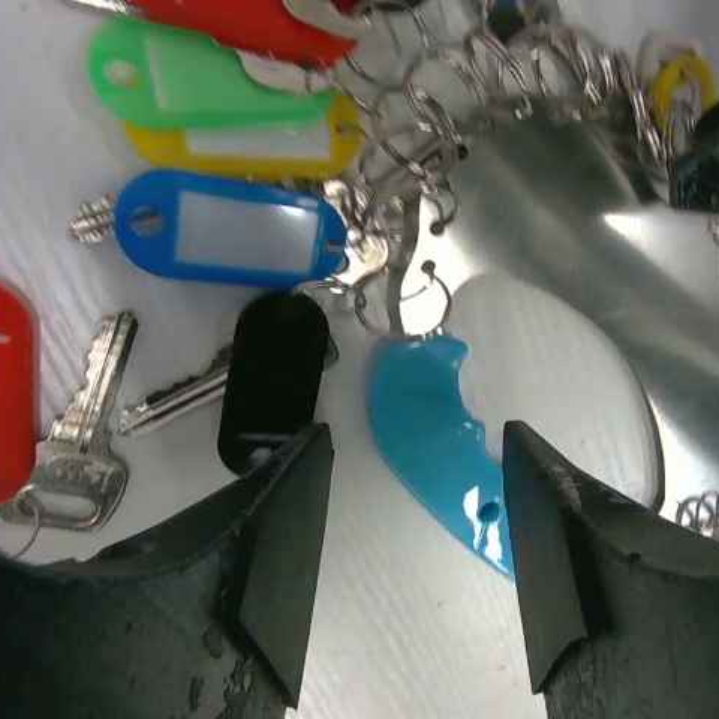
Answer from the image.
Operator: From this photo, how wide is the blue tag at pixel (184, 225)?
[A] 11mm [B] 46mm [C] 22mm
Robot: C
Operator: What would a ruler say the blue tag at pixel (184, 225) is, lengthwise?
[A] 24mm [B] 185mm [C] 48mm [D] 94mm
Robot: C
